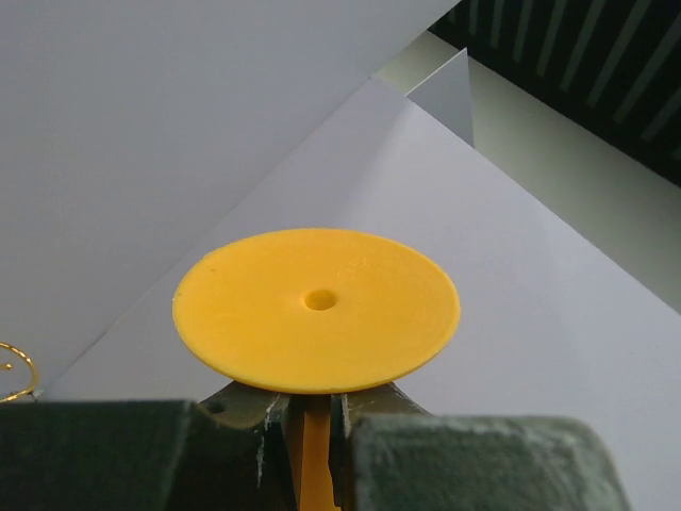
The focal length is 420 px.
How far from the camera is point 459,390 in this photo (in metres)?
0.662

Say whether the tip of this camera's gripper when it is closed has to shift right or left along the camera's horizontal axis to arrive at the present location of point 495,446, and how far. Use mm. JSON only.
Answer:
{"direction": "right", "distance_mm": 19}

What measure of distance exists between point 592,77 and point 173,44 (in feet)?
6.483

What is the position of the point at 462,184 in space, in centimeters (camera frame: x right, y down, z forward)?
(21.0, -13.4, 74.7)

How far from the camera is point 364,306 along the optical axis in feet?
0.351

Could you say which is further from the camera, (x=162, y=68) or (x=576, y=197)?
(x=576, y=197)

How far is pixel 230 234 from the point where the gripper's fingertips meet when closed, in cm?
71.2

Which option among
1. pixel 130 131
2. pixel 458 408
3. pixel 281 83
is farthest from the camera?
pixel 281 83

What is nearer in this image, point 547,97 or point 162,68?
point 162,68

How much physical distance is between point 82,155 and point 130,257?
0.230 m

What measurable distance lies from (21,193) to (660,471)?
3.176ft

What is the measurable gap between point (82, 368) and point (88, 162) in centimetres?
46.0

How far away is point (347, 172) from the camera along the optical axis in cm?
80.0

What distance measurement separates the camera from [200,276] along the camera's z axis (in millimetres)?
116

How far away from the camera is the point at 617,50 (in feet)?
5.558

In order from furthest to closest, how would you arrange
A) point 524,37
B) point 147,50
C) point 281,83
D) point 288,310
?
point 524,37 > point 281,83 > point 147,50 > point 288,310

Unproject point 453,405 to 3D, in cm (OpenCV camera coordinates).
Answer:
(17.2, 23.2, 65.8)

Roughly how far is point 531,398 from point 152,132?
0.707m

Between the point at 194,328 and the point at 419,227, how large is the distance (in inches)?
26.43

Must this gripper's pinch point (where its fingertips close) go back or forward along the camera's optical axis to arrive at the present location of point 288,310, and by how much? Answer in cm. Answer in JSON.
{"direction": "back", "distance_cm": 4.3}

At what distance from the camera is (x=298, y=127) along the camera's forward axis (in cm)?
81.4

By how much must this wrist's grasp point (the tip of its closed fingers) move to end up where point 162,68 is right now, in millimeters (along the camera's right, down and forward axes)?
(-242, -284, 410)

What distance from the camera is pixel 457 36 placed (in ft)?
7.611

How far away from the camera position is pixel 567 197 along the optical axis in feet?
6.514

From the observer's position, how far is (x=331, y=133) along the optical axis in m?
0.833

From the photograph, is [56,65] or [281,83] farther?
[281,83]

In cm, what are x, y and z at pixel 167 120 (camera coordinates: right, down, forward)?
(-26.7, -20.7, 61.6)
